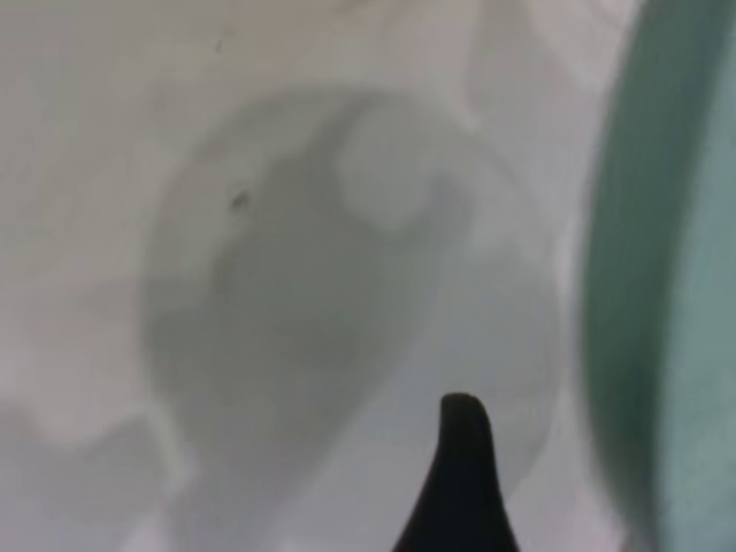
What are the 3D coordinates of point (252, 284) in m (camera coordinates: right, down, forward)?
(-0.043, 0.000, 0.244)

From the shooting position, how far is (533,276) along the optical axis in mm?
332

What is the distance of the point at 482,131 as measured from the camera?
0.32 metres

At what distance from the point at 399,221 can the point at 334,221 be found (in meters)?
0.03

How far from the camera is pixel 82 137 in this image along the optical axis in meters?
0.22

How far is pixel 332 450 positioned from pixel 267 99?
13.0 centimetres

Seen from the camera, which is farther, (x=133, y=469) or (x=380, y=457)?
(x=380, y=457)

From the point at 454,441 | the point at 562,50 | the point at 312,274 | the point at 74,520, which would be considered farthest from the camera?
the point at 562,50

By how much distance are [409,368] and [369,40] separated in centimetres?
13.5

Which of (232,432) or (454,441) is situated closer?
(454,441)

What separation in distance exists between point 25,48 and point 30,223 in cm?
5.4

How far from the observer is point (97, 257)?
21.7 cm

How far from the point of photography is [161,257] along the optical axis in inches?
8.99

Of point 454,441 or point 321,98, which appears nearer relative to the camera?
point 454,441

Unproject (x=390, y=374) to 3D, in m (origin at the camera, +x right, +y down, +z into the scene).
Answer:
(0.006, 0.035, 0.274)

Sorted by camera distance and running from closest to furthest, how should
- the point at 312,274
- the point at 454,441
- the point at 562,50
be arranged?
the point at 454,441, the point at 312,274, the point at 562,50

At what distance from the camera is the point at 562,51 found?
0.37m

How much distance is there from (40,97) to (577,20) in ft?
0.93

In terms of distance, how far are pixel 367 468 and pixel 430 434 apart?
0.16m

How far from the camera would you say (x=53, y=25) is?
0.22 m

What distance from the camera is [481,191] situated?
31.7 cm

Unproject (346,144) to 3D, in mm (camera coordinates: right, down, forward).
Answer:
(-11, -55, 276)

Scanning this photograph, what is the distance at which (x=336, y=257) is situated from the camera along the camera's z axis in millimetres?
266
